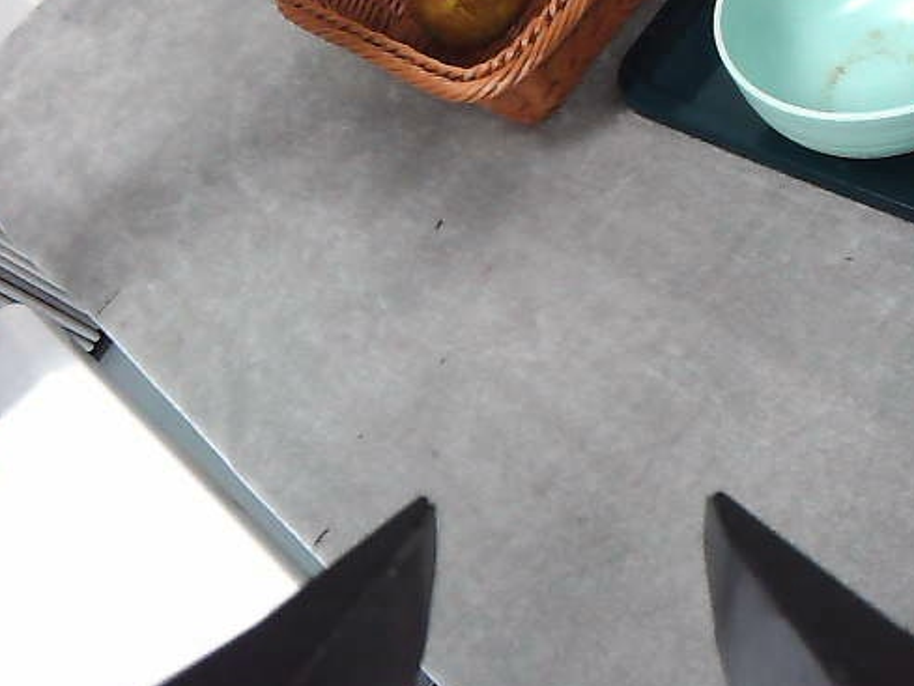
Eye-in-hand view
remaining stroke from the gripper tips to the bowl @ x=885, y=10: 11.2 in
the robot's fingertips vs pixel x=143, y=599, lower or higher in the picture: higher
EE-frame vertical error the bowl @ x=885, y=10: 2.6 in up
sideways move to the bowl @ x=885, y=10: 5.4 in right
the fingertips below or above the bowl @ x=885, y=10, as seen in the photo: below
